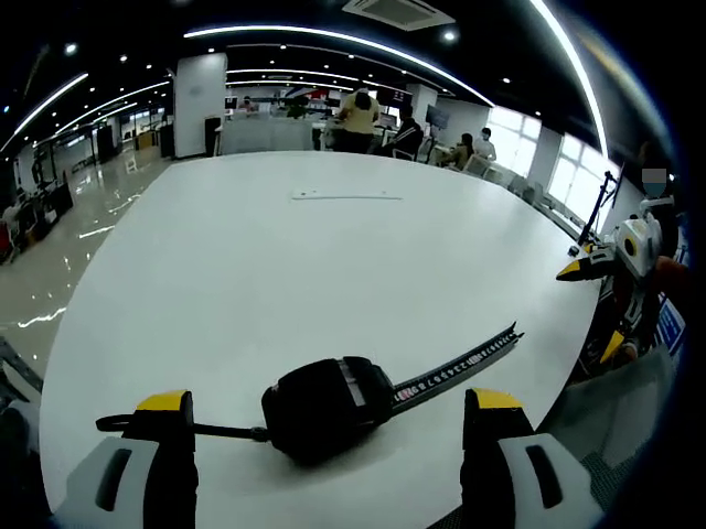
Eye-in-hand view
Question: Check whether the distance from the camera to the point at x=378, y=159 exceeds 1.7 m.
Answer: No.

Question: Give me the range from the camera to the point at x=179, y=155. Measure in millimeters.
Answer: 3646 mm.

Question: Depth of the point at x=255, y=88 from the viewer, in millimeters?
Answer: 4314 mm.

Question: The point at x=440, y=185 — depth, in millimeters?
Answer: 763 mm.

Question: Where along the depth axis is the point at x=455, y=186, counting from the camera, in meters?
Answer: 0.802 m.

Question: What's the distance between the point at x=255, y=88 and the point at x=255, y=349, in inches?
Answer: 271.2 in.

